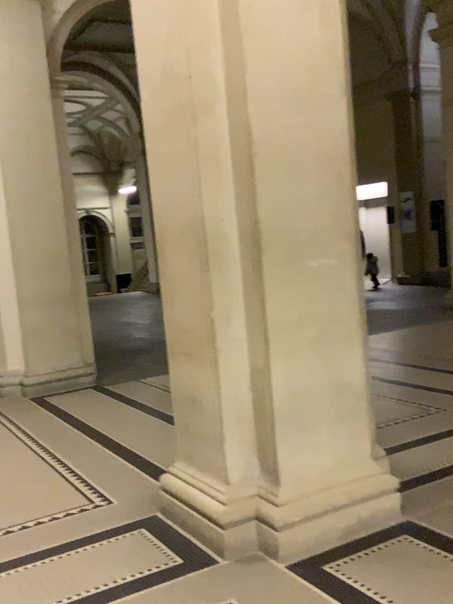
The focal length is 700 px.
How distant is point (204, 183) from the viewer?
315 centimetres

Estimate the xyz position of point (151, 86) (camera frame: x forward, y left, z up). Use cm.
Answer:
(327, 35, 100)

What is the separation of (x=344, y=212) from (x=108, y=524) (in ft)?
6.41

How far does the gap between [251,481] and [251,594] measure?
577mm

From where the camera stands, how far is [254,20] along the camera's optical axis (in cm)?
299

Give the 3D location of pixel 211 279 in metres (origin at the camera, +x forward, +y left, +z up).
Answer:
(3.16, 0.07, 0.10)

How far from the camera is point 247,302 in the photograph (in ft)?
10.4

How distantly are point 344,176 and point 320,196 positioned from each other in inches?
7.0

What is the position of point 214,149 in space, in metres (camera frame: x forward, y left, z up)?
(3.11, 0.05, 0.67)

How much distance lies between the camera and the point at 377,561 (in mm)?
2933

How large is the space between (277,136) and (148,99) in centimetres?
67

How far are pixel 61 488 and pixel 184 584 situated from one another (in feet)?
5.01

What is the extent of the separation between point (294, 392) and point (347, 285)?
561 mm

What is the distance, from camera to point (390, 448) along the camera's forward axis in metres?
4.33

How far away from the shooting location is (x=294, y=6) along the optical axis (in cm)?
307

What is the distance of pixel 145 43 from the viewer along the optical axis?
10.7 ft

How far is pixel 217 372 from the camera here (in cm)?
319

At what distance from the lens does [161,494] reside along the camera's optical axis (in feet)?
12.8
